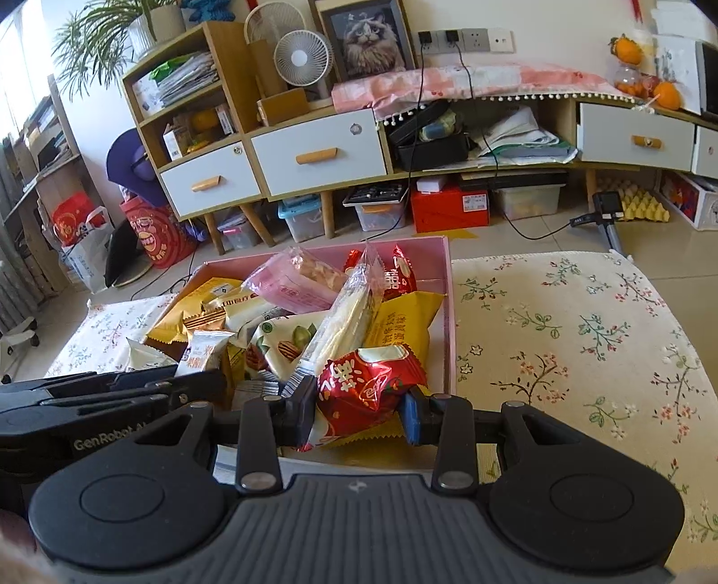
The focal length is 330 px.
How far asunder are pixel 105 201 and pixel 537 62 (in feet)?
6.810

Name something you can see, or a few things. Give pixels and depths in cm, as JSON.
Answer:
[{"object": "crinkly red foil candy packet", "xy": [365, 386], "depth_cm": 12.1}, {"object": "yellow packet", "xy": [404, 323], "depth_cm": 19.9}]

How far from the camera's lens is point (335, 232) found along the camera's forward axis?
1103 mm

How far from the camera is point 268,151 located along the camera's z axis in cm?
87.9

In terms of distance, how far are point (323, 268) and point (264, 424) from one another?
145 millimetres

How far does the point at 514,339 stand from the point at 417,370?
5.38 inches

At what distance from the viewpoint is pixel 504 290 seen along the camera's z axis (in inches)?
10.52

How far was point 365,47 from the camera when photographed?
0.837m

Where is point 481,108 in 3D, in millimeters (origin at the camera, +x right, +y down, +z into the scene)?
(356, -559, 785)

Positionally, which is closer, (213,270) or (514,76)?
(213,270)

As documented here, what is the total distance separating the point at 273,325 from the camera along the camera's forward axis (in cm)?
20.9

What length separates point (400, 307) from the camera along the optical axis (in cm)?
21.2

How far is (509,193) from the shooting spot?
2.844 feet

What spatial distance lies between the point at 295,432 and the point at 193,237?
4.608ft

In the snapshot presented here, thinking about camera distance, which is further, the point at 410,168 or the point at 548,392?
the point at 410,168

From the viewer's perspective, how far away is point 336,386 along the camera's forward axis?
122mm

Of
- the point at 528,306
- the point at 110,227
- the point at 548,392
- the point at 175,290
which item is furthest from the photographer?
the point at 110,227

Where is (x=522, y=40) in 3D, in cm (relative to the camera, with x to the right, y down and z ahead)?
(54.7, -87.0, 73.3)
